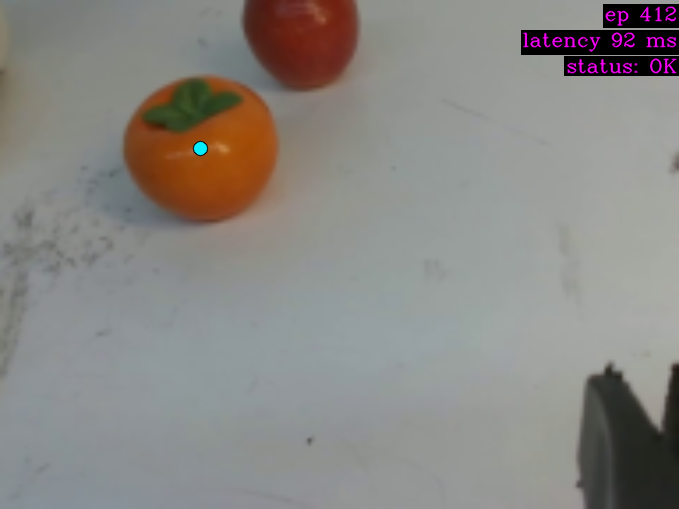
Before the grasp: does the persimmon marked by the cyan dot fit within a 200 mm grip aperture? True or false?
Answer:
true
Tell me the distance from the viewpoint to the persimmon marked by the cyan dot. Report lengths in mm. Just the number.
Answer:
329
